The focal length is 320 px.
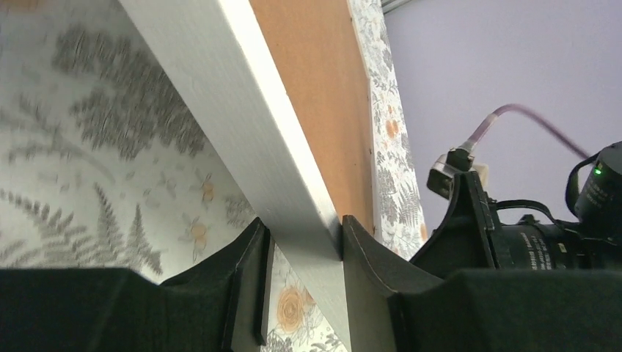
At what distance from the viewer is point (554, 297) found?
0.104 feet

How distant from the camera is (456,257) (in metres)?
0.22

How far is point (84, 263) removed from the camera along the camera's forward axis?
0.584 feet

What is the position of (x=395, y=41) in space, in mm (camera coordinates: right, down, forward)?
(217, -361, 821)

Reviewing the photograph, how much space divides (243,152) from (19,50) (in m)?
0.17

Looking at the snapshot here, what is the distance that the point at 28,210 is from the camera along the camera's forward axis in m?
0.16

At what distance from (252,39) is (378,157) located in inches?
19.41

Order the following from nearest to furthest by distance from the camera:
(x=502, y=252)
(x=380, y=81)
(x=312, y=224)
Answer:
1. (x=312, y=224)
2. (x=502, y=252)
3. (x=380, y=81)

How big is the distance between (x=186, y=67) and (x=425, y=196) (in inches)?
29.16

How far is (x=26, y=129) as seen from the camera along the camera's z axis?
0.552ft

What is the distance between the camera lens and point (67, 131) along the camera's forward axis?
0.604ft

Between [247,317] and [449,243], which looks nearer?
[247,317]

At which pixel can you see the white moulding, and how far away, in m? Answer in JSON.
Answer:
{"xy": [219, 94], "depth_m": 0.092}

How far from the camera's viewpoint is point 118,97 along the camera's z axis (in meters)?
0.21

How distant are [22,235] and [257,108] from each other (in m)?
0.15

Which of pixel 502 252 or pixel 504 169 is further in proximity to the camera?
pixel 504 169

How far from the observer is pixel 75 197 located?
18.0cm

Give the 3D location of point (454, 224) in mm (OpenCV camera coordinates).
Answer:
(102, 32, 226)
